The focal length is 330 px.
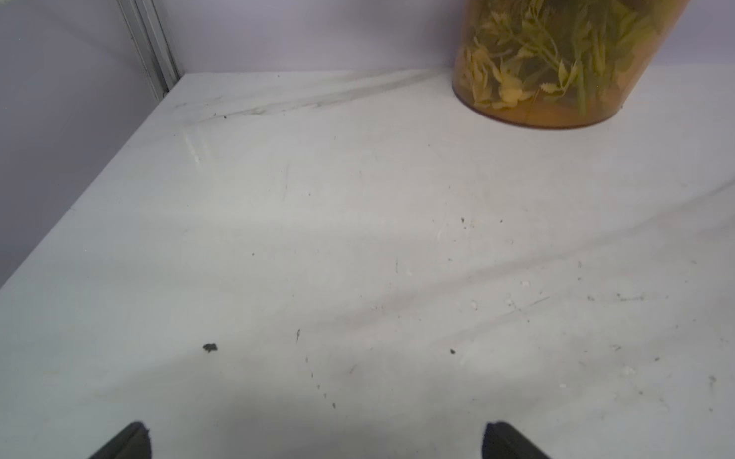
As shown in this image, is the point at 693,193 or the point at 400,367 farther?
the point at 693,193

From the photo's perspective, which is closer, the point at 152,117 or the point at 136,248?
the point at 136,248

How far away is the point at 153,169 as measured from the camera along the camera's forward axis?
275mm

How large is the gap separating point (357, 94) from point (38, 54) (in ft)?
0.93

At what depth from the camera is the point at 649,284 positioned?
0.671ft

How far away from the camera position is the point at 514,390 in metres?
0.16

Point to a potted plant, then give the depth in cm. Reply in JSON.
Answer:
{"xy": [552, 61], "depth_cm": 27.5}

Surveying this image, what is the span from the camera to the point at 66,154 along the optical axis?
0.28 meters

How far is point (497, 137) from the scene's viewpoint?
11.92 inches

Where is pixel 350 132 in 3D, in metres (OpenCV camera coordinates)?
(-0.017, -0.081, 0.309)

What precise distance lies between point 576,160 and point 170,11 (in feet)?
1.43

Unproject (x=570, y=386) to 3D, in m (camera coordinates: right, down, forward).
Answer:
(0.092, 0.068, 0.164)

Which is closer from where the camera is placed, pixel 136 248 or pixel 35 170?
pixel 136 248

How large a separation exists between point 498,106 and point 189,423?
0.31 meters

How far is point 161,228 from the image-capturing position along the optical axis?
0.23 metres

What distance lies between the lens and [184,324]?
0.581 feet

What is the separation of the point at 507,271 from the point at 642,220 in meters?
0.10

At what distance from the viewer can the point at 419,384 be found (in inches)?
6.36
